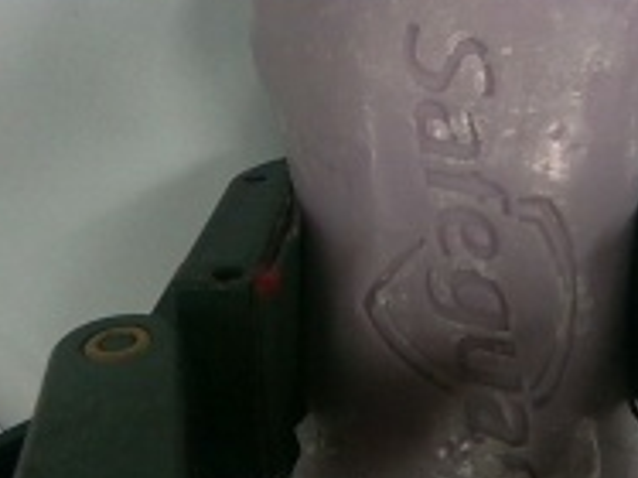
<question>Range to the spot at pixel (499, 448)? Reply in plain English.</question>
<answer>The z-distance from the camera to the spot at pixel (499, 448) is 7.7 cm.</answer>
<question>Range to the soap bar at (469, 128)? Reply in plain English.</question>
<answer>The z-distance from the camera to the soap bar at (469, 128) is 7.2 cm.</answer>
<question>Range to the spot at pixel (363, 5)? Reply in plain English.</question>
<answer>The z-distance from the camera to the spot at pixel (363, 5) is 7.3 cm.</answer>
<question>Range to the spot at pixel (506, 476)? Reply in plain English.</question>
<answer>The z-distance from the camera to the spot at pixel (506, 476) is 7.7 cm.</answer>
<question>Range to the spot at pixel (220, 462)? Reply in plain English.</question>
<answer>The z-distance from the camera to the spot at pixel (220, 462) is 7.9 cm.</answer>
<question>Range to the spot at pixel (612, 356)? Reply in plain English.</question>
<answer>The z-distance from the camera to the spot at pixel (612, 356) is 8.0 cm.</answer>
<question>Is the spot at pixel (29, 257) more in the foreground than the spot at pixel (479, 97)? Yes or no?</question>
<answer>no</answer>
